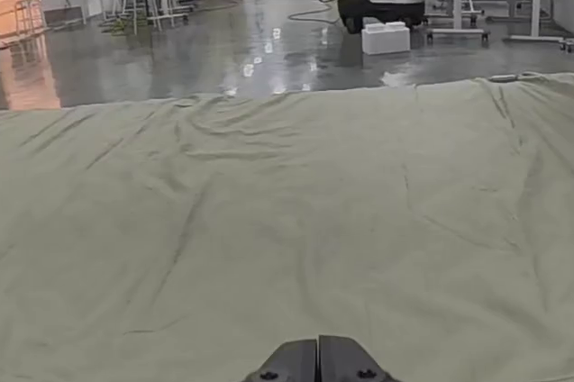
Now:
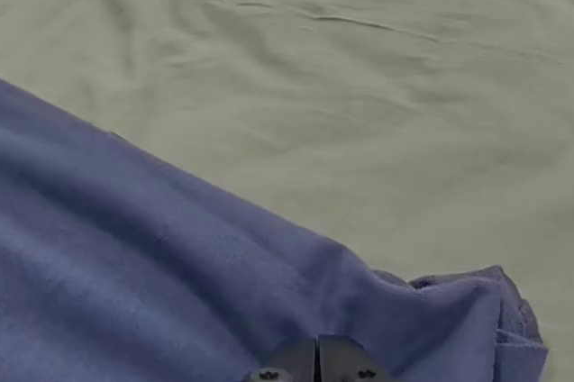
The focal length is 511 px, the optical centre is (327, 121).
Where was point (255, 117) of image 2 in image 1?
out of view
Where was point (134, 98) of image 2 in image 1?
out of view
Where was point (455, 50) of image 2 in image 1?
out of view
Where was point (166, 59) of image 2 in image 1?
out of view
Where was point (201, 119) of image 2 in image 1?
out of view
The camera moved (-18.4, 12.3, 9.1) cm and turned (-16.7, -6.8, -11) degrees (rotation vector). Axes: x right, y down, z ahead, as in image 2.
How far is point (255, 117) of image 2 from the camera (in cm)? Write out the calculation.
Same point in image 1: out of view, so can't triangulate
Depth by eye ≈ 22.6 cm
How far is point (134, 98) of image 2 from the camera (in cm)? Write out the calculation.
Same point in image 1: out of view, so can't triangulate
Depth by eye ≈ 23.1 cm
